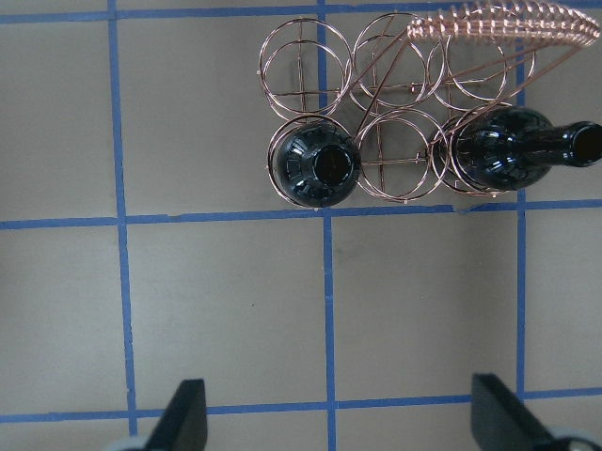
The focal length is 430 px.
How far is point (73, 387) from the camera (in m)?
0.529
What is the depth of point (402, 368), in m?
0.539
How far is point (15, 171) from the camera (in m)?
0.510
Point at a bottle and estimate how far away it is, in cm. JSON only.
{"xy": [318, 162], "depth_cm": 26.5}
